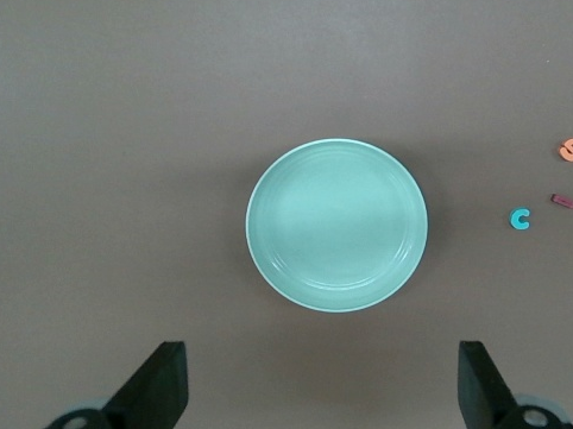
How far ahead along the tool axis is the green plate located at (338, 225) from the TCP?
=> about 35.9 cm
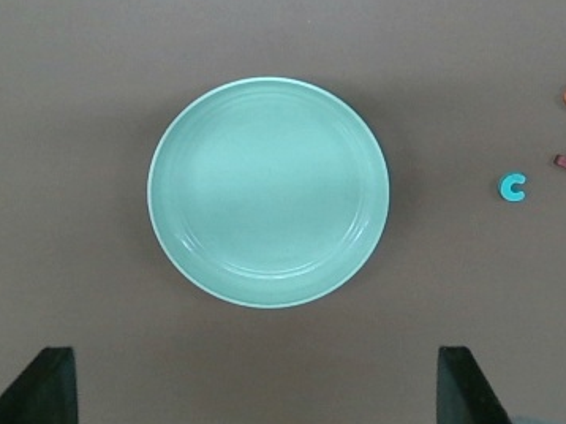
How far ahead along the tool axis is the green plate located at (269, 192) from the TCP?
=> about 35.9 cm
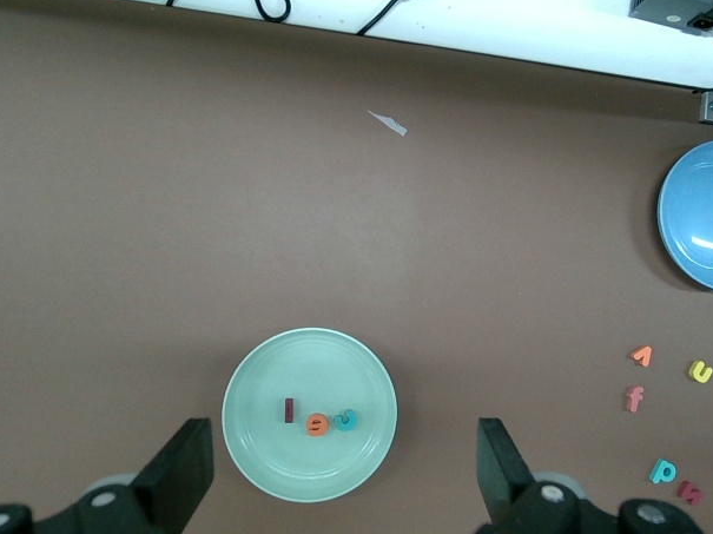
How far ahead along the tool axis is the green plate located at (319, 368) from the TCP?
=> about 37.3 cm
